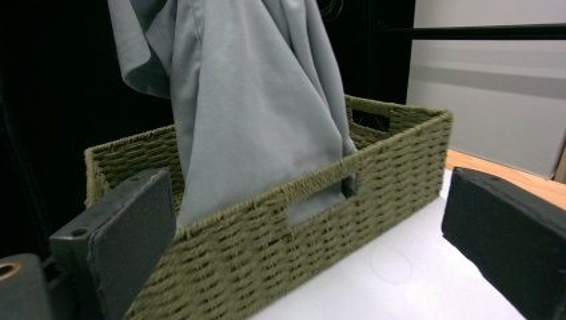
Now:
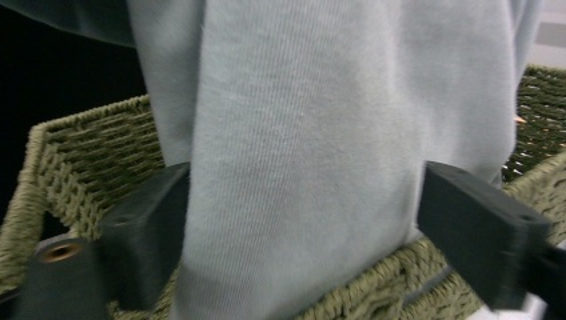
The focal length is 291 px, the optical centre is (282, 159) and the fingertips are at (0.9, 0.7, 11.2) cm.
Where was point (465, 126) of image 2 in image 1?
[309, 127]
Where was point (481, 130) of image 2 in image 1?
[318, 129]
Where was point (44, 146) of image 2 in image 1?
[94, 160]
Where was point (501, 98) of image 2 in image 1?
[321, 114]
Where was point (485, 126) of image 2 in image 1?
[319, 127]
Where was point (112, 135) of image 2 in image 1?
[133, 155]
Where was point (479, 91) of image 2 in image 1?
[308, 112]
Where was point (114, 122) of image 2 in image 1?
[135, 146]
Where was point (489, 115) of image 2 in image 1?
[318, 122]
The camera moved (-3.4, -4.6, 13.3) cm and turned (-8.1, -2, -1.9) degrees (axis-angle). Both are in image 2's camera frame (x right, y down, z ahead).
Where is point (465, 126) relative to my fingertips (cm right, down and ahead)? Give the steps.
Match in image 1: (309, 127)
Lens distortion: small
Corrected for the turn = (309, 127) rotated by (8.1, 2, 1.9) degrees = (322, 85)
Disparity in x = 322 − 465 = -143 px
Pixels from centre = 322 − 282 = 40 px
Depth = (focal length × move right − pixels from centre × move ahead) / disparity = (291 × (-3.4) − 40 × 13.3) / (-143) = (-989.4 − 532) / (-143) = -1521.4 / (-143) = 10.6 cm
Right of the camera = (x − centre x) × depth / focal length = (465 − 282) × 10.6 / 291 = 6.7 cm
Down from the camera = (y − centre y) × depth / focal length = (126 − 159) × 10.6 / 291 = -1.2 cm
From the fingertips = (right, down, depth) − fingertips = (6.7, -1.2, 10.6) − (0.9, 0.7, 11.2) = (5.8, -1.9, -0.6) cm
Between the fingers? no
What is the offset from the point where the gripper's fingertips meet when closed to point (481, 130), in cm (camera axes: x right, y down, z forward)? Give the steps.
Match in image 1: (318, 129)
Lens distortion: small
Corrected for the turn = (318, 129) rotated by (8.1, 2, 1.9) degrees = (331, 88)
Disparity in x = 331 − 481 = -150 px
Pixels from centre = 331 − 282 = 49 px
Depth = (focal length × move right − pixels from centre × move ahead) / disparity = (291 × (-3.4) − 49 × 13.3) / (-150) = (-989.4 − 651.7) / (-150) = -1641.1 / (-150) = 10.9 cm
Right of the camera = (x − centre x) × depth / focal length = (481 − 282) × 10.9 / 291 = 7.5 cm
Down from the camera = (y − centre y) × depth / focal length = (130 − 159) × 10.9 / 291 = -1.1 cm
From the fingertips = (right, down, depth) − fingertips = (7.5, -1.1, 10.9) − (0.9, 0.7, 11.2) = (6.6, -1.8, -0.3) cm
Between the fingers? no
